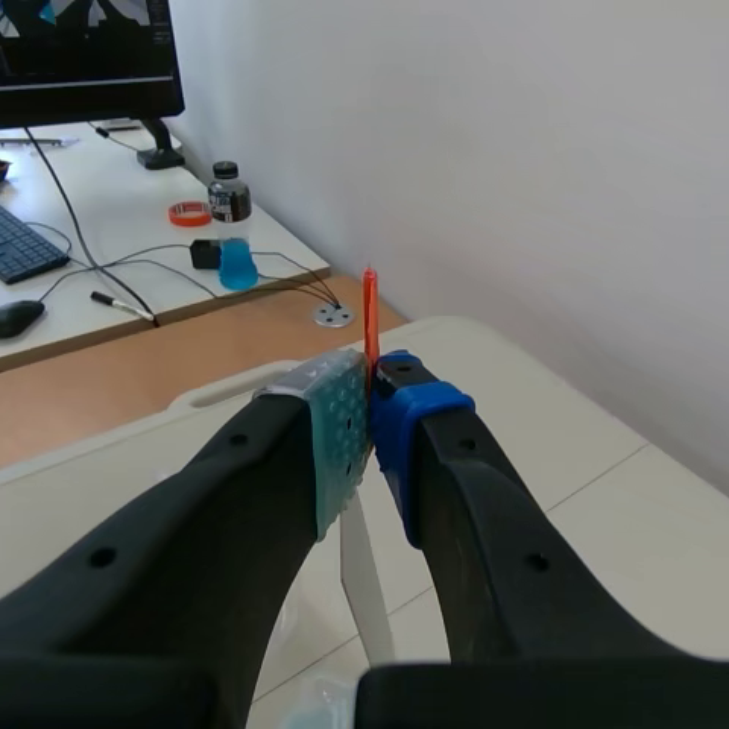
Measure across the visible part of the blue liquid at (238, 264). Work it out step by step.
True size ≈ 9.4 cm
Edge pixels: (238, 239), (238, 290)
Apparent size = 290 − 239 = 51 px
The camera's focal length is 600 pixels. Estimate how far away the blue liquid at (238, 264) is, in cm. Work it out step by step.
Distance from the camera = focal length × true size ÷ apparent size = 600 × 9.4 ÷ 51 = 110.6 cm
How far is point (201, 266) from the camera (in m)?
1.13
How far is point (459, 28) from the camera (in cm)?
76.0
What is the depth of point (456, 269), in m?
0.93
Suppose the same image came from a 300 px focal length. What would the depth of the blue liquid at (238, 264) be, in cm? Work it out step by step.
Distance from the camera = focal length × true size ÷ apparent size = 300 × 9.4 ÷ 51 = 55.3 cm
